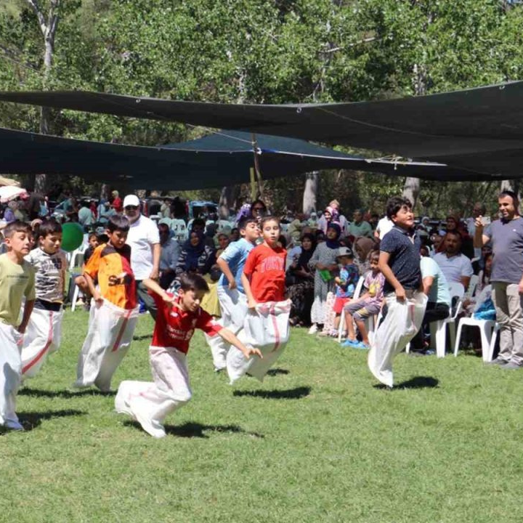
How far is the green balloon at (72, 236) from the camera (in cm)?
1418.8
